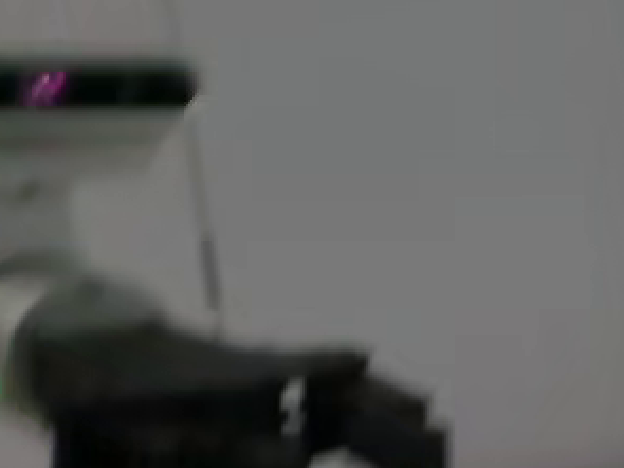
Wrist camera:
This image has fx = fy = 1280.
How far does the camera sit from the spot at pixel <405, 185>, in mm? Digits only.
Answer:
787
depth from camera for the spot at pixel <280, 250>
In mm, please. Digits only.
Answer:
780
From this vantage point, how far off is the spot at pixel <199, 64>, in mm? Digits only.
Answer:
759
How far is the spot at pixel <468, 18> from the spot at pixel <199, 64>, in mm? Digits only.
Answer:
165
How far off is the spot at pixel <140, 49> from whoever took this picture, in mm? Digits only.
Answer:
753
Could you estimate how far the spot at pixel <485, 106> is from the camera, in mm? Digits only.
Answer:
789
